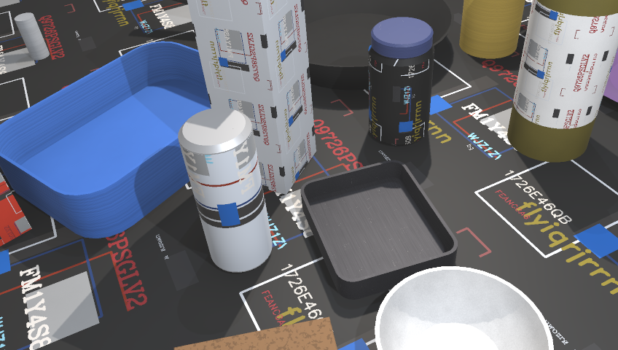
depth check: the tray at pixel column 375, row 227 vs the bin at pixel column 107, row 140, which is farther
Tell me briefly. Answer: the bin
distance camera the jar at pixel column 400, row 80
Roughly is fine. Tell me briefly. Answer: 533mm, roughly.
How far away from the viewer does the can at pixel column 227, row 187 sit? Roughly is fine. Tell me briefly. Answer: Maybe 415mm.
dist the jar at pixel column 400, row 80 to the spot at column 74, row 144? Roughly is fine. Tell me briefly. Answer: Estimated: 356mm.
